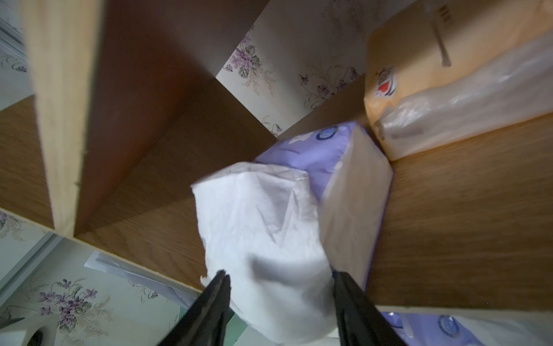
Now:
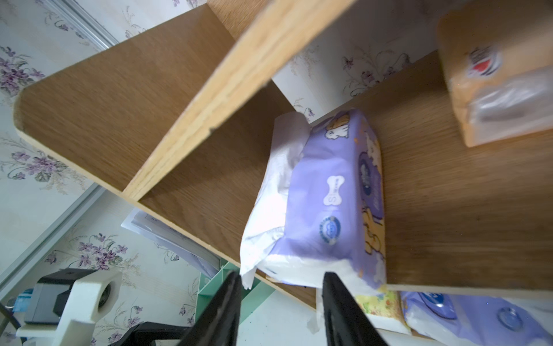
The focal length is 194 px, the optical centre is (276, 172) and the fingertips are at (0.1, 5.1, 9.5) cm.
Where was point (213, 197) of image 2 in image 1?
[163, 224]
